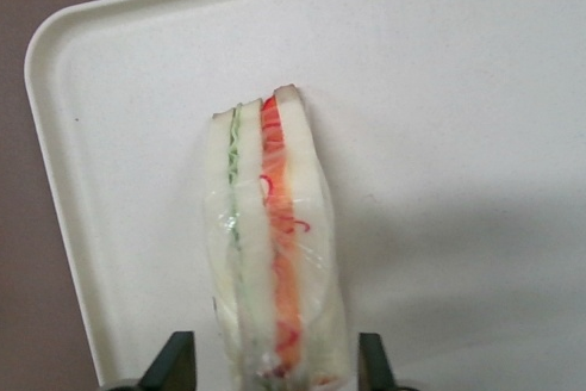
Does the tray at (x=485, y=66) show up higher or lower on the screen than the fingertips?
higher

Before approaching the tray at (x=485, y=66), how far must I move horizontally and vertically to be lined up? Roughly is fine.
97mm to the right, 108mm up

